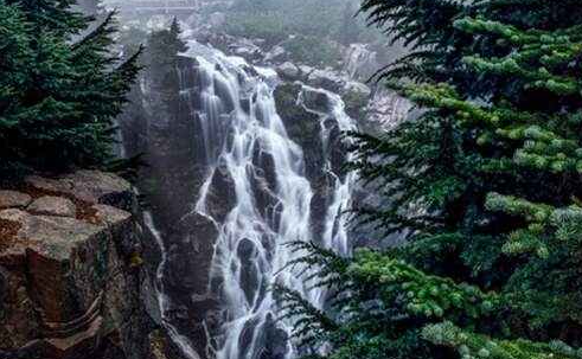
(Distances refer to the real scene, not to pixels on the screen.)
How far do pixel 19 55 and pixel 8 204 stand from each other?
229 cm

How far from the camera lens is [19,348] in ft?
14.0

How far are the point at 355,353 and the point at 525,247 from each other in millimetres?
1540

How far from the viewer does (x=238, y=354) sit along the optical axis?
48.4 feet

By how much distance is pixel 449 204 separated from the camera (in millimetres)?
4260

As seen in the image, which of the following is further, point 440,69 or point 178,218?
point 178,218

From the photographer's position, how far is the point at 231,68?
22.7 meters

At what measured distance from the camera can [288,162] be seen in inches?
765

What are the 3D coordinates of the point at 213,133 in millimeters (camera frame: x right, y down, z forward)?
(-4470, -2617, 19634)

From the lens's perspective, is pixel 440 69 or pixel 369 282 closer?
pixel 369 282

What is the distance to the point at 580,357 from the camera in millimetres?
2643

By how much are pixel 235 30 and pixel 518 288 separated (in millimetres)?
32466

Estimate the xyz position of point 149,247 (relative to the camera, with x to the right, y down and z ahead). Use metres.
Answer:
(-6.83, 3.22, 16.23)

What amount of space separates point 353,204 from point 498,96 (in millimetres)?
15248

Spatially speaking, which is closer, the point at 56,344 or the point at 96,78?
the point at 56,344

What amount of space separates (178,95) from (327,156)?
9057 millimetres

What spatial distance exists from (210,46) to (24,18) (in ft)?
78.7

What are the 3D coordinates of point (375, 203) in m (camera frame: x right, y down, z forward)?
(4.39, 1.29, 20.69)

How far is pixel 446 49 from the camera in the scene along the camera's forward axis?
5027 millimetres

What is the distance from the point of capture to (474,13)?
4534 millimetres

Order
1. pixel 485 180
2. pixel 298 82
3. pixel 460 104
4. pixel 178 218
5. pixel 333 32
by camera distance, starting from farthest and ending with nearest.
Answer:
pixel 333 32 → pixel 298 82 → pixel 178 218 → pixel 485 180 → pixel 460 104

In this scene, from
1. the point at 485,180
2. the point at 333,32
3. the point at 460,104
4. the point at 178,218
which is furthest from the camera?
the point at 333,32

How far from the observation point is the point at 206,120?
19.6 meters
